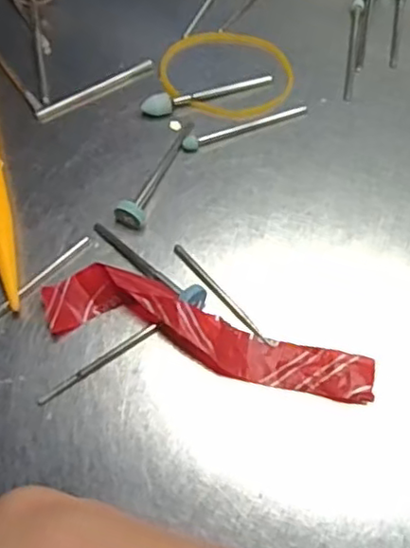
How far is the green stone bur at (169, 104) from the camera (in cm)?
22.1
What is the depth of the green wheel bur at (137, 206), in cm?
20.6
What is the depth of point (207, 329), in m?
0.177
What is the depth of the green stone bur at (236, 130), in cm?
21.7
